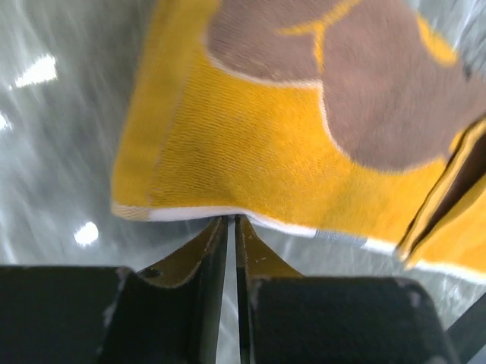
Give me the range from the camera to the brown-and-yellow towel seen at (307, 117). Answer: 147 millimeters
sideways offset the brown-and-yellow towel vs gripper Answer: 38 millimeters right
